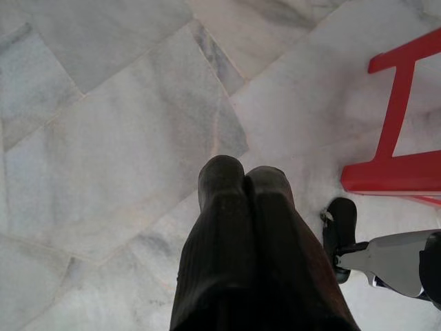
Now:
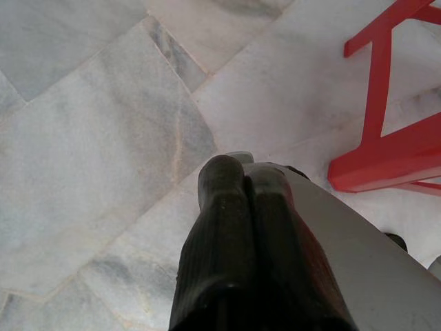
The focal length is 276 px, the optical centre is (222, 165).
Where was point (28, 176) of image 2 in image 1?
[86, 160]
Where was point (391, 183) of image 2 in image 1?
[396, 195]
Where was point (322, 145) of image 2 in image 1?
[340, 151]
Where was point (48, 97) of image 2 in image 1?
[102, 91]
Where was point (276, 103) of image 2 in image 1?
[303, 111]
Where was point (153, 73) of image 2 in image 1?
[196, 75]
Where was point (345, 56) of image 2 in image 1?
[369, 72]
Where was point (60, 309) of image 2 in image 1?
[112, 271]
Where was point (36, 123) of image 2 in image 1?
[92, 114]
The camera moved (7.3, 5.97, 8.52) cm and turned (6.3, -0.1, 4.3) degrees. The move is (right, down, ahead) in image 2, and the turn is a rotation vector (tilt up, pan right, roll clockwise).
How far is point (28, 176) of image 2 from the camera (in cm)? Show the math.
In image 1: (86, 160)
Lens distortion: small
Corrected for the turn = (86, 160) rotated by (-6.3, 0.1, -4.3) degrees = (87, 201)
Parallax in x = 87 - 28 = 59 px
Pixels from centre = 87 - 222 = -135 px
Depth = (focal length · move right - pixels from centre · move ahead) / parallax = (276 · 7.3 - (-135) · 8.52) / 59 = (2014.8 - (-1150.2)) / 59 = 3165 / 59 = 53.6 cm
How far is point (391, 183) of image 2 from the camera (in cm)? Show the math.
In image 1: (396, 195)
Lens distortion: small
Corrected for the turn = (396, 195) rotated by (-6.3, 0.1, -4.3) degrees = (402, 213)
Parallax in y = 213 - 183 = 30 px
Pixels from centre = 213 - 165 = 48 px
Depth = (focal length · move down - pixels from centre · move ahead) / parallax = (276 · 5.97 - 48 · 8.52) / 30 = (1647.72 - 408.96) / 30 = 1238.76 / 30 = 41.3 cm
